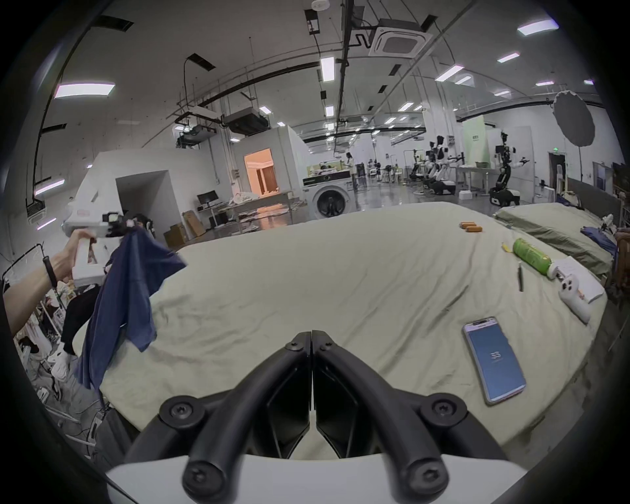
Work out how far the spot at pixel [243, 206] is from the camera's viewpoint. A rough figure will do. Answer: 2.2 m
Depth estimate for the spot at pixel [345, 206], please. A rough figure will do. Answer: 2.2 m
How much distance separates the camera from the spot at pixel [208, 235]? A rough figure will do. Answer: 5.0 m
Could you figure out which of the spot at pixel [396, 343] and the spot at pixel [331, 142] is farther away? Answer: the spot at pixel [331, 142]
What is the Euclidean distance between the spot at pixel [411, 198] and the spot at pixel [208, 235]? A rough figure will do. Answer: 5.7 m
Please identify which of the spot at pixel [173, 309] and the spot at pixel [411, 198] is nearest the camera. Answer: the spot at pixel [173, 309]
